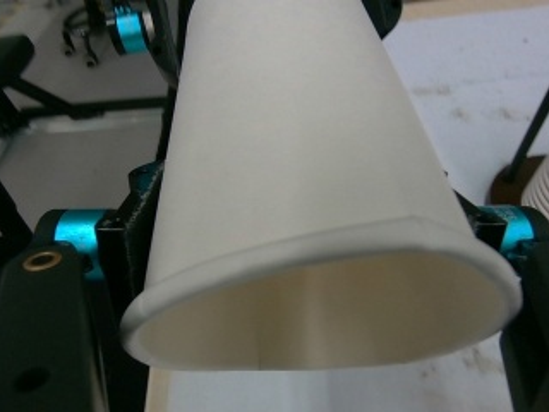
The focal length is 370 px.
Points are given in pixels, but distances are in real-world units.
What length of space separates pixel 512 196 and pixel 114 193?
1152mm

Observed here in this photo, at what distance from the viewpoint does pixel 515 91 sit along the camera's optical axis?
0.354 meters

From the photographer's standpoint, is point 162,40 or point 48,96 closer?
point 162,40

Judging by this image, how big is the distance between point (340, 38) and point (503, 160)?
27.0cm

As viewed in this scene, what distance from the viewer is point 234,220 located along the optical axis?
6.1 centimetres

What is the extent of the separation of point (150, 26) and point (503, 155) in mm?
282

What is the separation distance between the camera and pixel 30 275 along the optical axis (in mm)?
67

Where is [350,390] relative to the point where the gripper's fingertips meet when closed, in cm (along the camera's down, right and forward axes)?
(9.3, 3.9, 9.1)

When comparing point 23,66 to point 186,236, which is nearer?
point 186,236

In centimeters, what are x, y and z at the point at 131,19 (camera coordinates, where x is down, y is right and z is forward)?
(-7.5, -5.8, 14.7)

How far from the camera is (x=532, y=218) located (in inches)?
3.44

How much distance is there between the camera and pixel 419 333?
96 millimetres

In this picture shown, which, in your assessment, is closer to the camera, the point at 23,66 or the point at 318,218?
the point at 318,218

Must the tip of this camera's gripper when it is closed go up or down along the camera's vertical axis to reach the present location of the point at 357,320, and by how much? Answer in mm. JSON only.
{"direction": "down", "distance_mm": 27}

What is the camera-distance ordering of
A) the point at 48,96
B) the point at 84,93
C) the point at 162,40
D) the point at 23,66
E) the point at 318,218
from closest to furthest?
1. the point at 318,218
2. the point at 162,40
3. the point at 23,66
4. the point at 48,96
5. the point at 84,93

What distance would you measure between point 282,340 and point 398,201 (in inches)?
2.84

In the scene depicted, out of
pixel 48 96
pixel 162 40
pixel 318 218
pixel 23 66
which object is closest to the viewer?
pixel 318 218

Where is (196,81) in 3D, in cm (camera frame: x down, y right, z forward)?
(-2.9, -1.8, 8.6)

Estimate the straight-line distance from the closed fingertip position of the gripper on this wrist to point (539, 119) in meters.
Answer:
0.206

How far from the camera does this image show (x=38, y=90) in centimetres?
136.8

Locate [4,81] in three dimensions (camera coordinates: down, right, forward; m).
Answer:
(-0.131, -0.284, 0.374)

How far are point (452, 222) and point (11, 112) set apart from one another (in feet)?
5.881

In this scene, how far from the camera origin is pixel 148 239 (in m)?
0.090

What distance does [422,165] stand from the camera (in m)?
0.071

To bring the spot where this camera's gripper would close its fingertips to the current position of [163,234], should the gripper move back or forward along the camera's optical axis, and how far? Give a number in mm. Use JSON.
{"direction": "back", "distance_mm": 43}

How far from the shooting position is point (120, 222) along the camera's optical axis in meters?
0.083

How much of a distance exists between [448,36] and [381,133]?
433 millimetres
